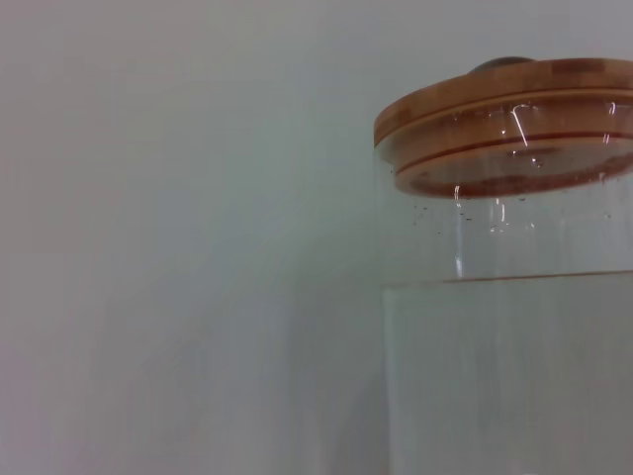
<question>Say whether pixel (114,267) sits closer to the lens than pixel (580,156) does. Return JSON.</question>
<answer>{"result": false}</answer>
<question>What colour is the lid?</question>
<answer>The lid is brown with an orange tint.</answer>
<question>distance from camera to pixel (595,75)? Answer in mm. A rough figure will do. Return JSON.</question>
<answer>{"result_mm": 248}</answer>
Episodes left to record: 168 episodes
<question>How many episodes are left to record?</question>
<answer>There are 168 episodes left to record.</answer>
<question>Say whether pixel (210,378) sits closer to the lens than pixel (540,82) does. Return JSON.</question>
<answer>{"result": false}</answer>
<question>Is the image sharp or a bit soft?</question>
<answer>The image is a bit soft and grainy.</answer>
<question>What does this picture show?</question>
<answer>A clear container with a round wooden lid stands at the right against a plain pale background, partly cut off by the edge of the photo.</answer>
